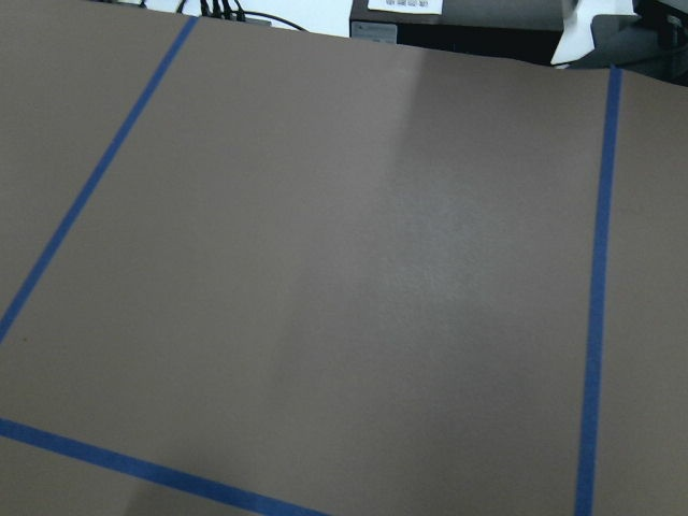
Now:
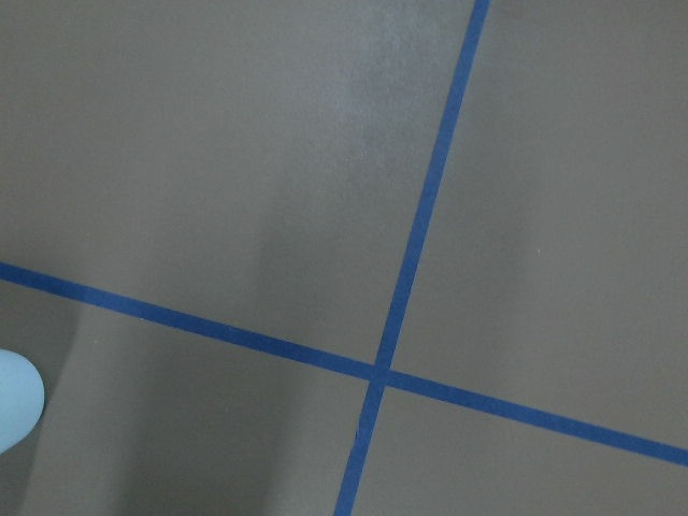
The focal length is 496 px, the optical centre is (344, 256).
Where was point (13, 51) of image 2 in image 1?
[197, 269]
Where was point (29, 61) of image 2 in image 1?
[210, 277]
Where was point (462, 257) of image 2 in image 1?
[644, 451]
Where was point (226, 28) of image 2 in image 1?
[379, 240]
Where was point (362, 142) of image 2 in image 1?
[518, 335]
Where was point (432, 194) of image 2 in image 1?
[598, 384]
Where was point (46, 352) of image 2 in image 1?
out of view
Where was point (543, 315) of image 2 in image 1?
out of view
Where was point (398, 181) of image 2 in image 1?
[560, 372]
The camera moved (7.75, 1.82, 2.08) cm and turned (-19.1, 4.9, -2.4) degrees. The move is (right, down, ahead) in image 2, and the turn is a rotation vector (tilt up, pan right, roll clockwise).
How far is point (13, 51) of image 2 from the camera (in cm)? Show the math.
Same point in image 1: (197, 269)
Lens distortion: small
With the camera's turn undone = (197, 269) rotated by (19.1, -4.9, 2.4) degrees = (143, 88)
Shift in x = 143 - 13 = 130 px
Pixels from centre = 143 - 344 = -201 px
Depth = (focal length · move right - pixels from centre · move ahead) / shift = (496 · 7.75 - (-201) · 2.08) / 130 = (3844 - (-418.08)) / 130 = 4262.08 / 130 = 32.8 cm
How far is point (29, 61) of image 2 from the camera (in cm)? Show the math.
Same point in image 1: (210, 277)
Lens distortion: small
With the camera's turn undone = (210, 277) rotated by (19.1, -4.9, 2.4) degrees = (158, 98)
Shift in x = 158 - 29 = 129 px
Pixels from centre = 158 - 344 = -186 px
Depth = (focal length · move right - pixels from centre · move ahead) / shift = (496 · 7.75 - (-186) · 2.08) / 129 = (3844 - (-386.88)) / 129 = 4230.88 / 129 = 32.8 cm
